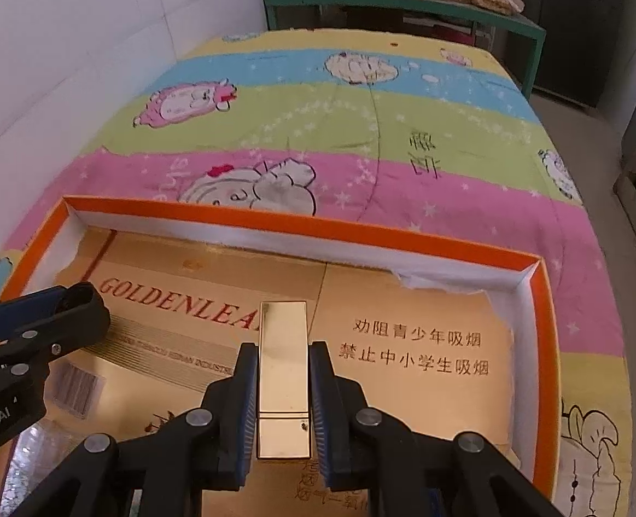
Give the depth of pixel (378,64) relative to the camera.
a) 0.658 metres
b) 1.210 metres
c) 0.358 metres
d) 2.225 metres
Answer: c)
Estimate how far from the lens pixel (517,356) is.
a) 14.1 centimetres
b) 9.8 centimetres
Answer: a)
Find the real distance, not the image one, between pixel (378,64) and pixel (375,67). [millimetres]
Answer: 10 millimetres
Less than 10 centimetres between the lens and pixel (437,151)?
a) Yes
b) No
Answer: b)
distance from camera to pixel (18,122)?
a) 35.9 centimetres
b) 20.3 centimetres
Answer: b)
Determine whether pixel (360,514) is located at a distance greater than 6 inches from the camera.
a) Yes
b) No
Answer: b)
